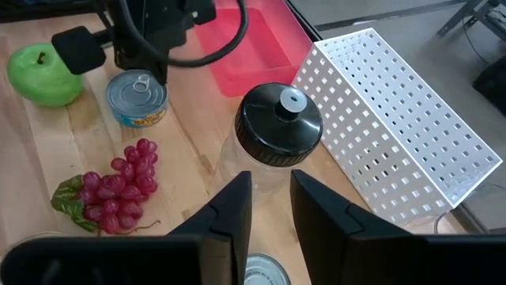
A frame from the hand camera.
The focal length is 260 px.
**Question:** How broad is the black lid?
**Answer:** 6.4 cm wide.

**Question:** farther from camera: the black lid or the small blue-labelled tin?
**Answer:** The small blue-labelled tin is further.

